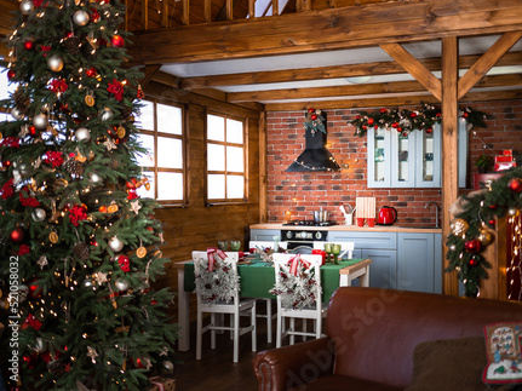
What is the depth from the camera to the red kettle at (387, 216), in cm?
714.1
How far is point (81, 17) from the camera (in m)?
3.324
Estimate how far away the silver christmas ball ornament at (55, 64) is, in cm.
328.5
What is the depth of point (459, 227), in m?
3.348
